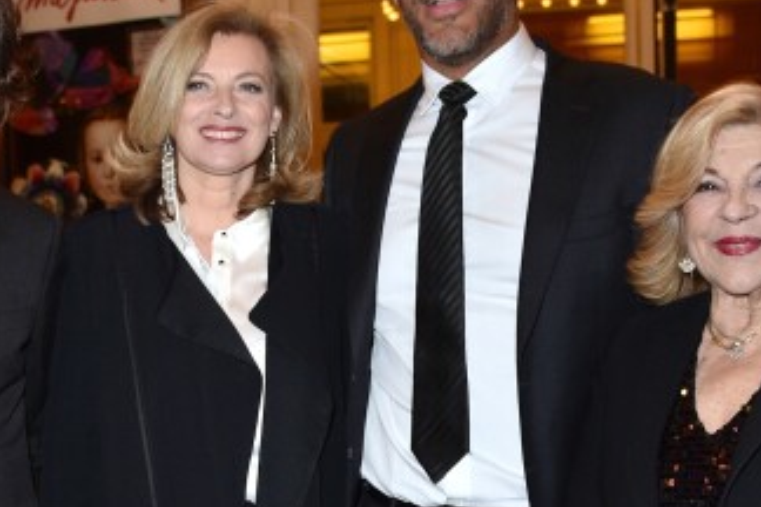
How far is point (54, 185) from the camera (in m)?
4.508
